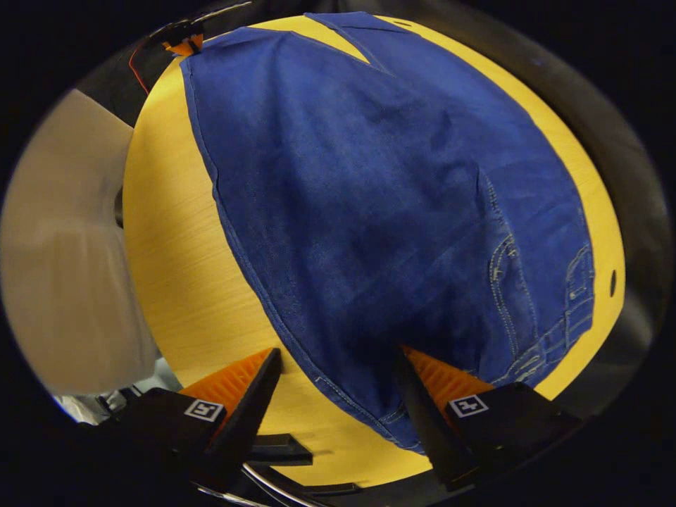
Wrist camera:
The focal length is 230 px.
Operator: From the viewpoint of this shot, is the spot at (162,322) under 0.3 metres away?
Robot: yep
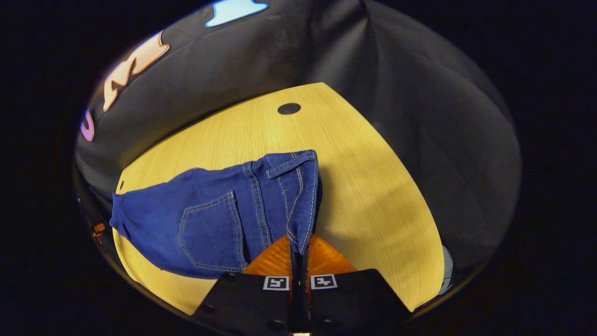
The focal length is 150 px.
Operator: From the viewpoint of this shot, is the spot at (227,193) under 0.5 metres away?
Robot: yep
